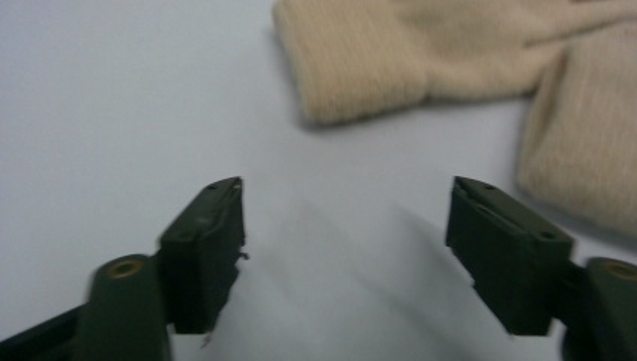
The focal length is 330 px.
Operator: Report the depth value at the gloves @ (419, 51). Report lengths in centimetres. Leave out the unit.
Robot: 13.9
Operator: Estimate the camera's range to the spot at pixel (445, 27). Report lengths in centimetres. Leave out the unit.
Robot: 14.1
Operator: Is it the case that the spot at pixel (289, 181) lies farther from the camera than the spot at pixel (434, 301)?
Robot: Yes.
Operator: From the camera, how far is the spot at pixel (271, 167) in centimetres? Leave out the unit.
Robot: 13.1
Operator: the depth at the spot at pixel (367, 60) in centimetres? Leave out the unit.
Robot: 13.3
